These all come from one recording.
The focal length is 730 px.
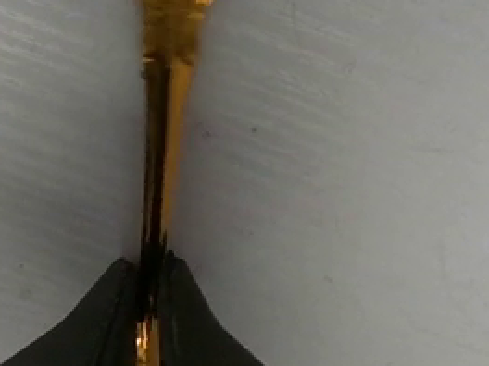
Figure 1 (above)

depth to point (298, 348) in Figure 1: 16 cm
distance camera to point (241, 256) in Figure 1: 15 cm
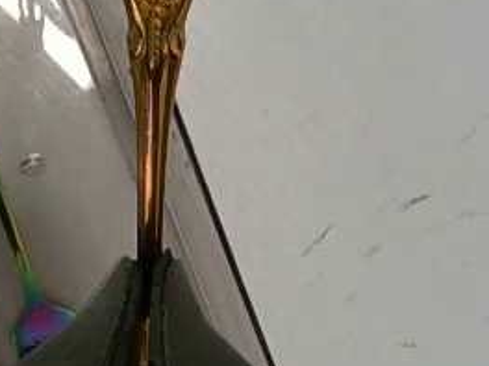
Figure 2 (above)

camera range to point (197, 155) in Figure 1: 14 cm
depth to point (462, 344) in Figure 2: 31 cm
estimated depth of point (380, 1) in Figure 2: 27 cm
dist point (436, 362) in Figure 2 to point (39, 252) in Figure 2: 17 cm
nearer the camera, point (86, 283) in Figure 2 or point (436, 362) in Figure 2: point (86, 283) in Figure 2
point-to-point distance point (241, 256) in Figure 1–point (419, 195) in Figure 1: 4 cm
